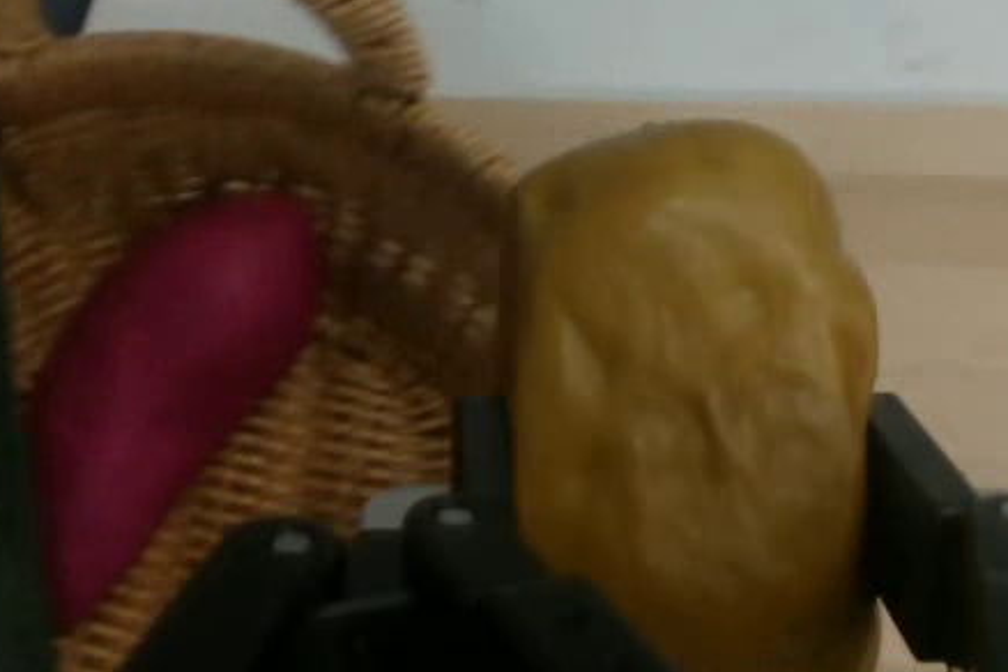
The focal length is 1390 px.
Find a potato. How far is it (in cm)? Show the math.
Location: (201, 316)
Opposite edges: (41, 514), (295, 201)
Apparent span = √((295 − 41)² + (514 − 201)²) = 403 px
Actual span ≈ 8.9 cm
Distance from the camera = focal length × actual span ÷ apparent span = 1390 × 8.9 ÷ 403 = 30.7 cm
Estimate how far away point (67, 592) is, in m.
0.310
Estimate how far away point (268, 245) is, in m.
0.317
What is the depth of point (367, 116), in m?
0.303
